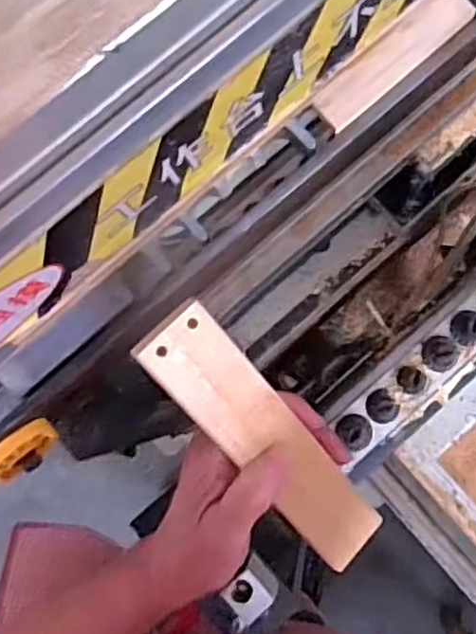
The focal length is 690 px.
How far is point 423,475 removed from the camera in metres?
1.049

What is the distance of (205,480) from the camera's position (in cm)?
38.5

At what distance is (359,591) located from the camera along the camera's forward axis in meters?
1.272

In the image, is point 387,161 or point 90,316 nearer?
point 90,316

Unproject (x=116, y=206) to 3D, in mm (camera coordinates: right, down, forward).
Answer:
(-56, -53, 335)

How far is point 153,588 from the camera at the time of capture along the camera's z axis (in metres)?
0.383

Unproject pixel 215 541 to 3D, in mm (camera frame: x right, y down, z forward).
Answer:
(-9, 115, 363)

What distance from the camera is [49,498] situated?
1.381m

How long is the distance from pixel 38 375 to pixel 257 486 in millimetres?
182

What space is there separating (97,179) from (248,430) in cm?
15.5

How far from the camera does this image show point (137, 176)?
32.2 centimetres

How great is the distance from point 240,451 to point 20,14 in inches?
9.34

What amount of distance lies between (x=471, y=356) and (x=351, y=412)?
4.36 inches

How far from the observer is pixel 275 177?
1.542 feet

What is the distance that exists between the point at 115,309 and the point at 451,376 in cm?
27.4

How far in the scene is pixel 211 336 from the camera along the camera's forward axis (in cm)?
36.3

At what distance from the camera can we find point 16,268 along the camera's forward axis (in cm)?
32.1

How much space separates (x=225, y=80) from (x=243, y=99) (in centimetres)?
2.5

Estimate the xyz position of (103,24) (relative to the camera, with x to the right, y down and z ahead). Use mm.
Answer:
(-41, -93, 223)
